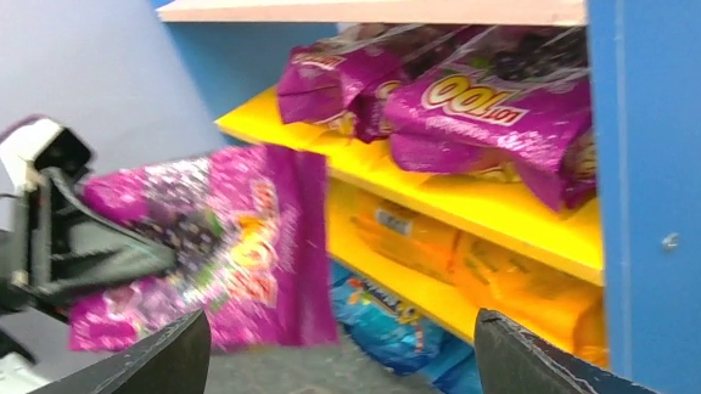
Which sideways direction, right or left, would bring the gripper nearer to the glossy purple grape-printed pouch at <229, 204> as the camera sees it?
Left.
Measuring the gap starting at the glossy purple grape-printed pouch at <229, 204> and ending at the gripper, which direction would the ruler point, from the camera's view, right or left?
Right.
